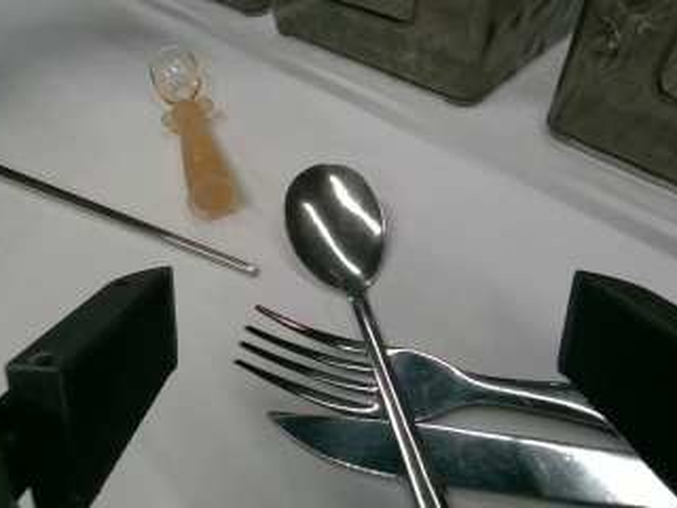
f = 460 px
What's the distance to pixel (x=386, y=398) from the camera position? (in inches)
It's 5.3in away.
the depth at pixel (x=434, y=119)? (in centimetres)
21.7cm from the camera.
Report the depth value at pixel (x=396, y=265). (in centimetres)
It's 16.6cm away.
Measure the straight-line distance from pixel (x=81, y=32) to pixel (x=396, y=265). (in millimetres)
Approximately 312mm.
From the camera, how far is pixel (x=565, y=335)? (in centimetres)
Pixel (x=565, y=335) sits about 9.4cm away.
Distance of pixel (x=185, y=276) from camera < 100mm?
No.
